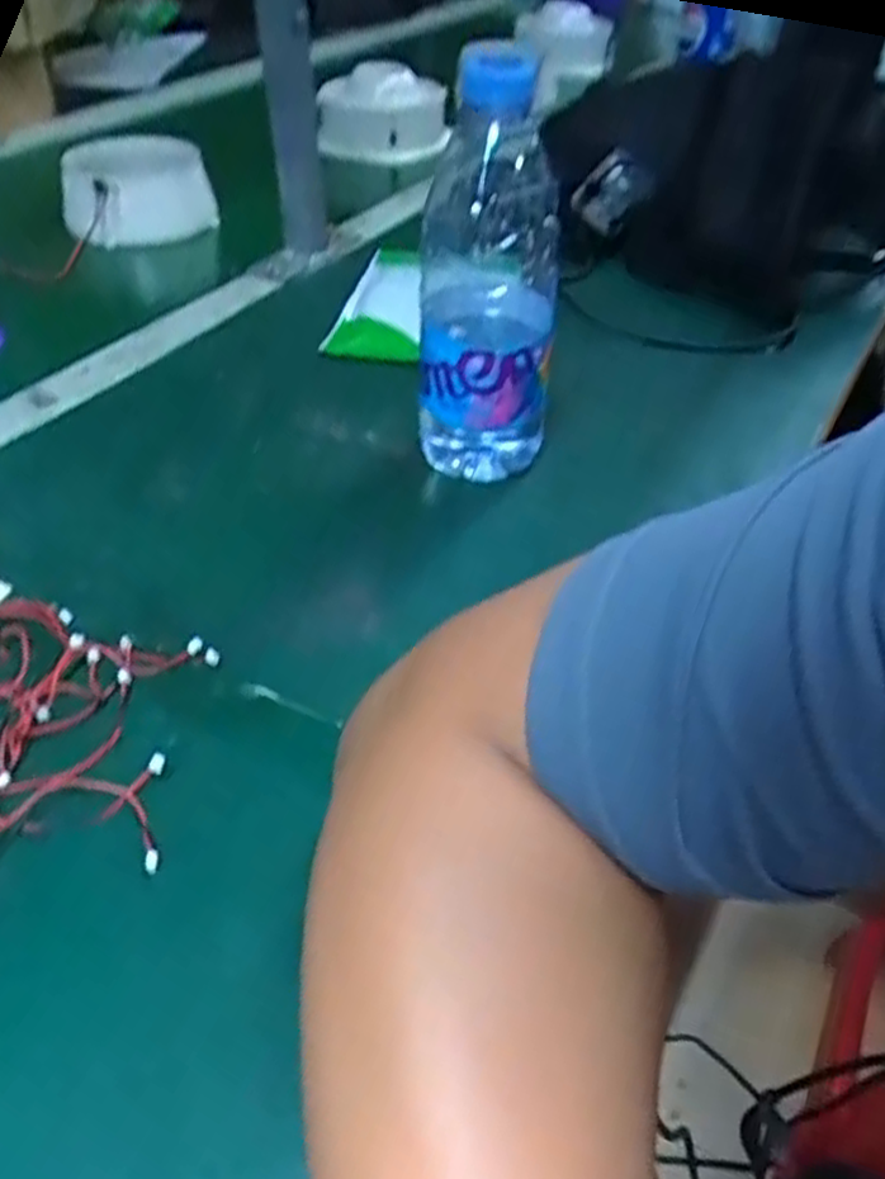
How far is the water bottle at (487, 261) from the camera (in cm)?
44.0
